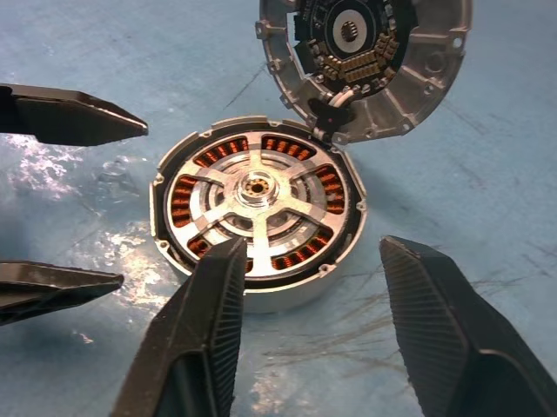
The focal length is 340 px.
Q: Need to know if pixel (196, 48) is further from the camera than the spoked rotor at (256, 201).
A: yes
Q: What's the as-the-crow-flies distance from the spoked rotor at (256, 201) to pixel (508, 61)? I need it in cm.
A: 25.4 cm
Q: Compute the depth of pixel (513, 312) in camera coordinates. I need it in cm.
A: 16.1 cm
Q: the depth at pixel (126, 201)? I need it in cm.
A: 19.3 cm
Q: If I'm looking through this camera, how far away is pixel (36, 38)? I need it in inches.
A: 10.7 in
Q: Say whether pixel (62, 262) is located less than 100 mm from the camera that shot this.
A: no
